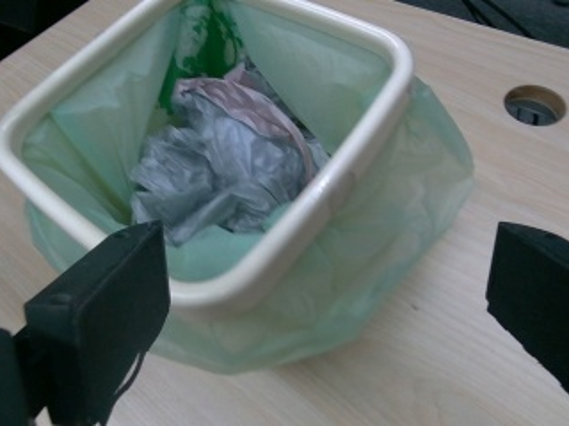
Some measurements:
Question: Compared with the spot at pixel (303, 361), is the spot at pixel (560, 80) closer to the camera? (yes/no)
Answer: no

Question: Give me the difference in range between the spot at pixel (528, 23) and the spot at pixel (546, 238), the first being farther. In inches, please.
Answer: Roughly 47.8 inches.

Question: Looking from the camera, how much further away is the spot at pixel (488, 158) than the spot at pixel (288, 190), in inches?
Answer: Looks like 3.5 inches.

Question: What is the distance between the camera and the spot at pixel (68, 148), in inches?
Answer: Roughly 8.1 inches.

